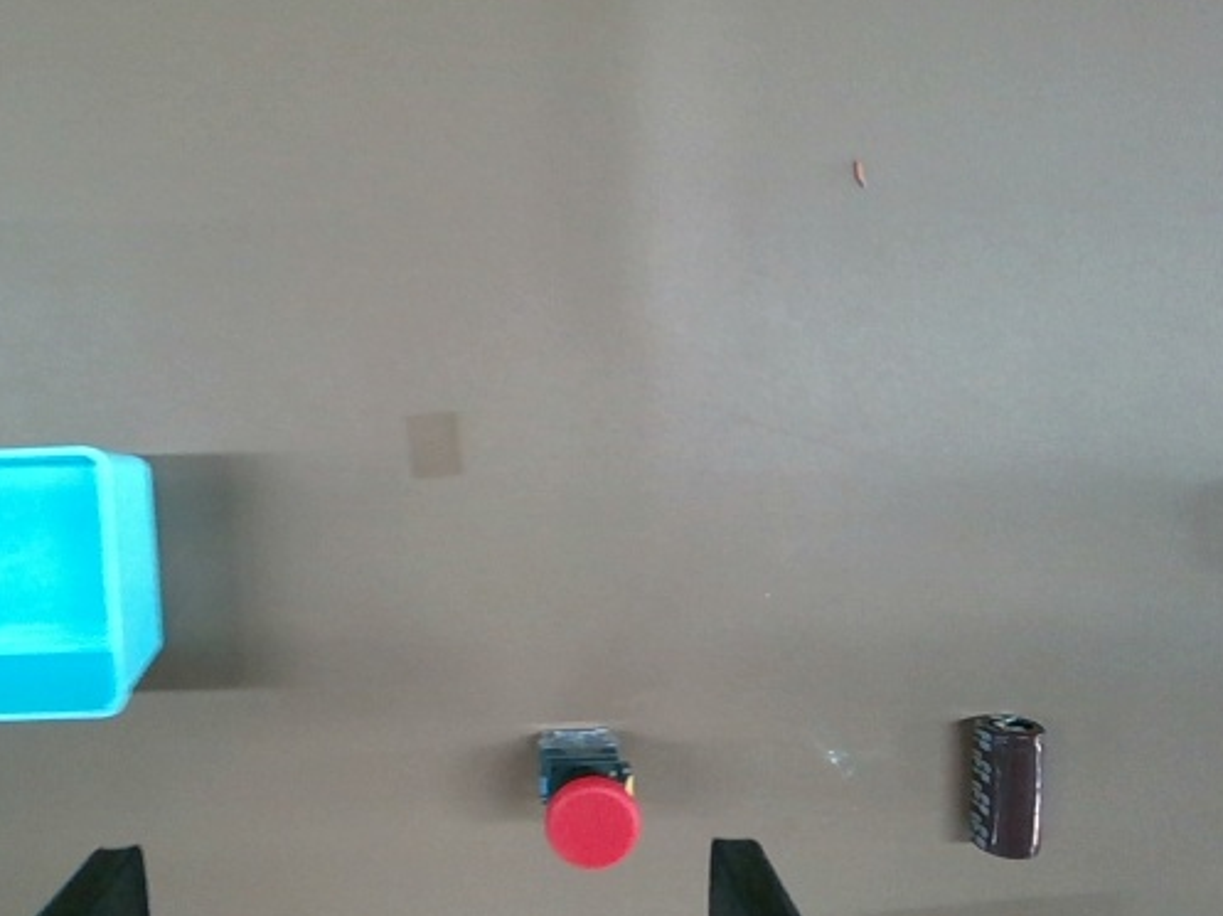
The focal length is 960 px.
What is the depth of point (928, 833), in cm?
46.8
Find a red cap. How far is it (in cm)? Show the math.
Pixel: (594, 816)
Endpoints: (547, 822), (641, 822)
Size in pixels = 641 − 547 = 94 px
True size ≈ 3.7 cm
Depth = focal length × true size / size in pixels = 960 × 3.7 / 94 = 37.8 cm
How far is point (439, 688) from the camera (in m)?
0.454
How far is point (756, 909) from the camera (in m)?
0.126
